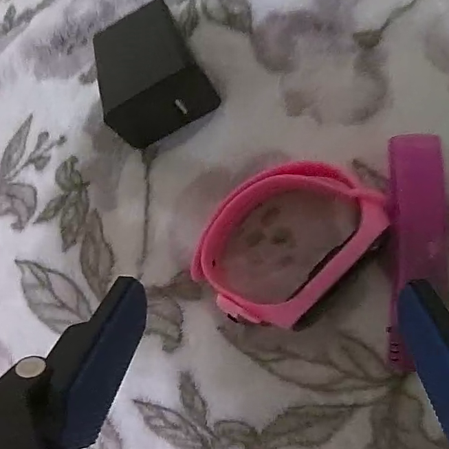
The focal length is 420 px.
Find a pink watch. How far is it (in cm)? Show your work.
Location: (320, 179)
Opposite edges: (217, 305), (348, 174)
Size in the image = sqrt((348 - 217)^2 + (305 - 174)^2) = 185 px
Physical size: about 6.1 cm
Depth = focal length * physical size / size in the image = 420 * 6.1 / 185 = 13.8 cm
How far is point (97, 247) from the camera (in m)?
0.16
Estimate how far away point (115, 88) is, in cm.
15.3
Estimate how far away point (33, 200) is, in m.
0.18
